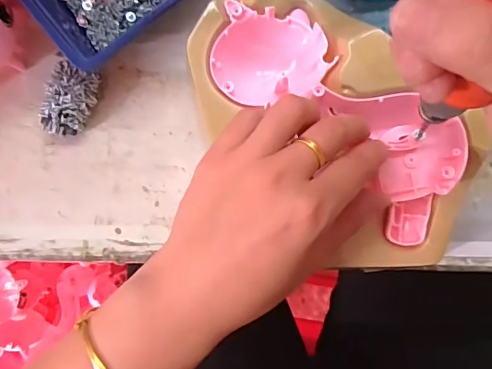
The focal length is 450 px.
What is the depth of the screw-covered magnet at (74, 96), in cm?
31.9
